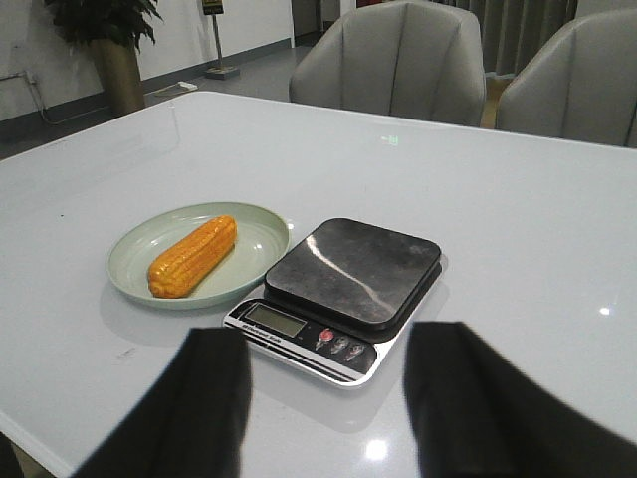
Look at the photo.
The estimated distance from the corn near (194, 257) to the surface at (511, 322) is 313mm.
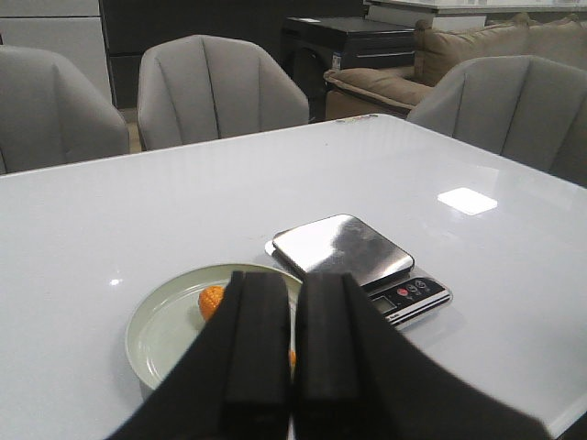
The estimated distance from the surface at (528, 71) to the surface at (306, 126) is 623mm.
